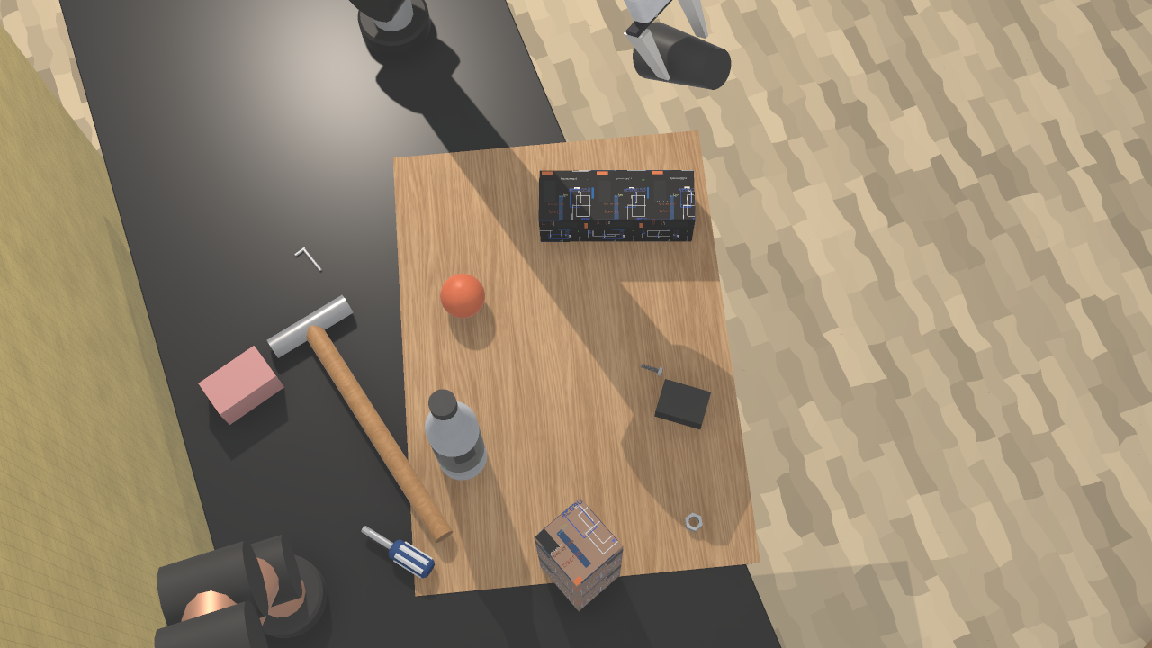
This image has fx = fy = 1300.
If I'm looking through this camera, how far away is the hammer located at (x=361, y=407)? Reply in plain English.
5.2 feet.
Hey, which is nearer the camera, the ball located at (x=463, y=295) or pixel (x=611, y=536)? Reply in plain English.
Pixel (x=611, y=536) sits closer.
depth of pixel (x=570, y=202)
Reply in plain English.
It's 5.4 feet away.
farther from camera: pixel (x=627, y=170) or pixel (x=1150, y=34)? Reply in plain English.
It would be pixel (x=1150, y=34).
